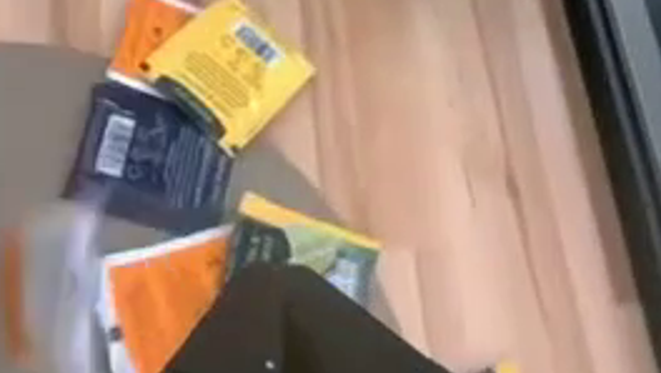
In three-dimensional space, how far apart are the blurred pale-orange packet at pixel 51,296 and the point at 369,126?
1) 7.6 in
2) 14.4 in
1
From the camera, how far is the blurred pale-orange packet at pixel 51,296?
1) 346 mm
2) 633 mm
1
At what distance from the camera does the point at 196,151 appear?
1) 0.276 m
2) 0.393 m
2
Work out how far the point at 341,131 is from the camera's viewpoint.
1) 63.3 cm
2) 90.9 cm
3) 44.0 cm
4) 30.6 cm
3
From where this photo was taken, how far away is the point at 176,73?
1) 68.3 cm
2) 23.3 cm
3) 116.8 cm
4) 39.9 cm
4
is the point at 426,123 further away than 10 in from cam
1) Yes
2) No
1
